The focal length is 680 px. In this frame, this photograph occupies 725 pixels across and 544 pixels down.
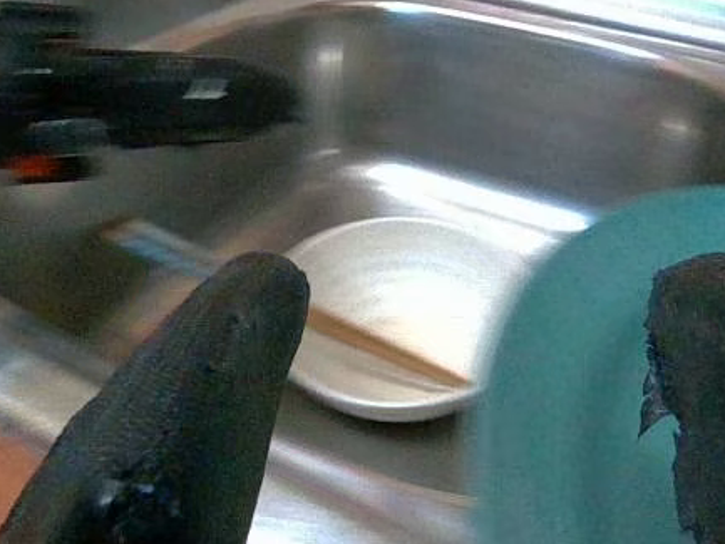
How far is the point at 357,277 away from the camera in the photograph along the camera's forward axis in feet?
1.496

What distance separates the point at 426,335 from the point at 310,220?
153 millimetres

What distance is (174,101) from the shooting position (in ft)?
0.753

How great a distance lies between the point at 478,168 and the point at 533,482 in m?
0.420

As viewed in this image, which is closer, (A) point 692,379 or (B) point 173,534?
(B) point 173,534

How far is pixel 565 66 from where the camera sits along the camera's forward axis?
45.4 centimetres

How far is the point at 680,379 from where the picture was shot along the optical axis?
8.8 centimetres

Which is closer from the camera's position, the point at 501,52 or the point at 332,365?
the point at 332,365

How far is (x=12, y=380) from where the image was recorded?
0.202 meters

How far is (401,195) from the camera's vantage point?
54.8cm

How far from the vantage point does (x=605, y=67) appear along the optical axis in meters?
0.440

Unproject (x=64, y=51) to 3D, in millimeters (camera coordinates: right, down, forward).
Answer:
(-98, -73, 225)

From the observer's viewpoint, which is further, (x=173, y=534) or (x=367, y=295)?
(x=367, y=295)

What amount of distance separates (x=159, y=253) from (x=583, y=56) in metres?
0.315

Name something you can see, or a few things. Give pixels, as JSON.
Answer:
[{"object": "teal plate", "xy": [637, 372]}]

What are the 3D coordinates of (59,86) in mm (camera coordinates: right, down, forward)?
(-98, -61, 223)

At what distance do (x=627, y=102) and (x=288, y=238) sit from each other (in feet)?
0.864

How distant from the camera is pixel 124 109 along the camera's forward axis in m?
0.229
